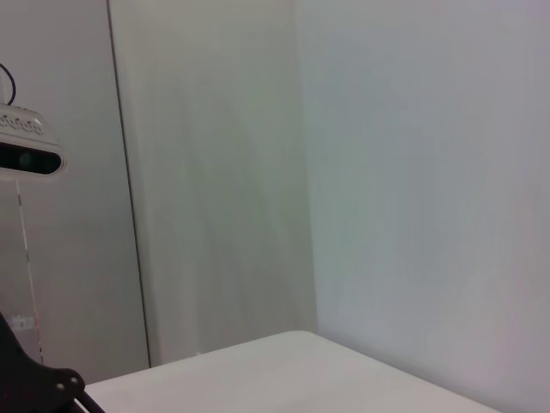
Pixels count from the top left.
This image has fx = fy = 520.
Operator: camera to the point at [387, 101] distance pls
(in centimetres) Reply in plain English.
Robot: Maybe 56.6 centimeters.
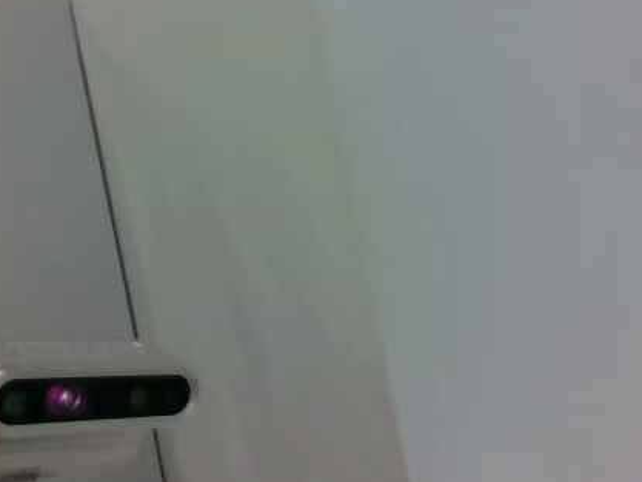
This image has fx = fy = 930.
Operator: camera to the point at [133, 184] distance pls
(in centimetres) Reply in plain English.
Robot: Maybe 161.5 centimeters.
